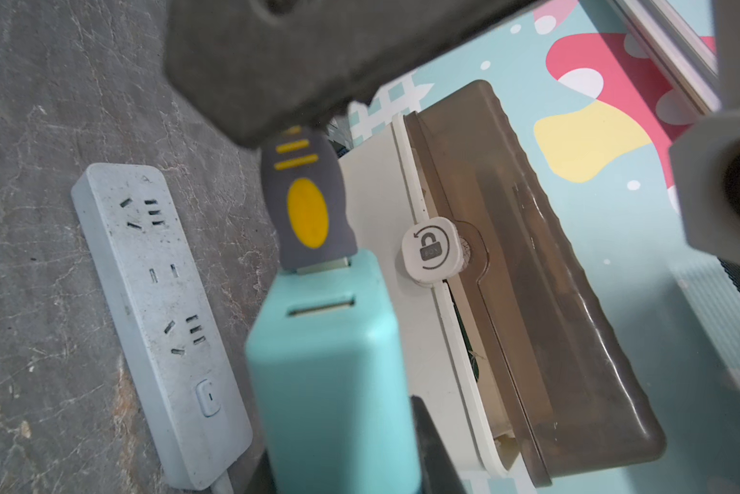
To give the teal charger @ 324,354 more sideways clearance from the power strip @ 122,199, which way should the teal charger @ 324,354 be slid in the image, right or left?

Right

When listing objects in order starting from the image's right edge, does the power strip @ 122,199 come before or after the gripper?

After

